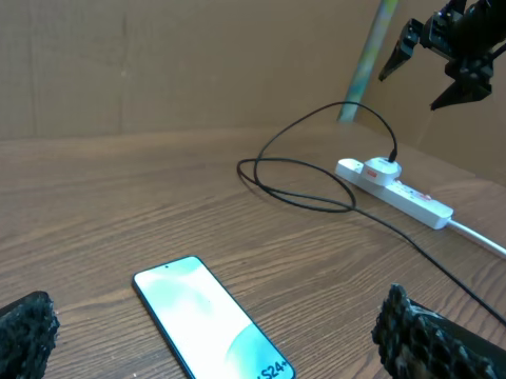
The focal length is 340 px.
Input: The phone at pixel (207, 320): nearer than 0.4 m to the end effector's fingertips? (Y/N)
Output: Y.
